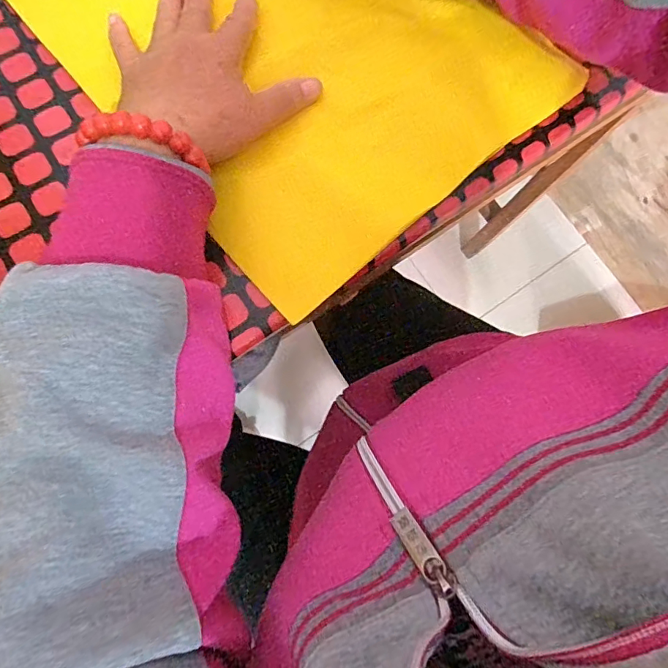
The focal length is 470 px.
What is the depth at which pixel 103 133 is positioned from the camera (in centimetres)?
22.4

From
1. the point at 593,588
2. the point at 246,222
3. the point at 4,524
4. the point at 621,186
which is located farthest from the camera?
the point at 621,186

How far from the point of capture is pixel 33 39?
0.977 ft

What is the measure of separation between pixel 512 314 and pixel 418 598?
1008 mm

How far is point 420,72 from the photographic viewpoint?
305mm

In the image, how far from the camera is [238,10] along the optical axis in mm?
297

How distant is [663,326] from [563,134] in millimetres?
161

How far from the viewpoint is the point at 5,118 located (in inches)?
11.41

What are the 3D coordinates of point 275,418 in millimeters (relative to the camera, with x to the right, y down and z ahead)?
(-125, 173, 1019)

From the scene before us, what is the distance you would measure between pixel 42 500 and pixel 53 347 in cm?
6.1

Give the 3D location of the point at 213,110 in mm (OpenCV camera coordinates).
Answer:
(-67, -126, 248)

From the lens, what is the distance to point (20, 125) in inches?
11.40

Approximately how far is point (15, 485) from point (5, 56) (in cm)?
28.7

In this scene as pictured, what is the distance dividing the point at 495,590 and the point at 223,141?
0.25 m

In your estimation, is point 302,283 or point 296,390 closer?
point 302,283

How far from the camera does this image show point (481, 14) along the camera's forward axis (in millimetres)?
311

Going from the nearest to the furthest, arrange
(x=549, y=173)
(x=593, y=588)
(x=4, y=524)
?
(x=593, y=588) → (x=4, y=524) → (x=549, y=173)

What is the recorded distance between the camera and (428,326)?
1.882ft

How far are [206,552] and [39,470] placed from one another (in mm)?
80

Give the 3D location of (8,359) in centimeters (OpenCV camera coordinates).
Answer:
(-13.9, 1.0, 20.0)

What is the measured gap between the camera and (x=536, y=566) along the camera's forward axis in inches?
7.29

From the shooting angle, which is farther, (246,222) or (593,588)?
(246,222)
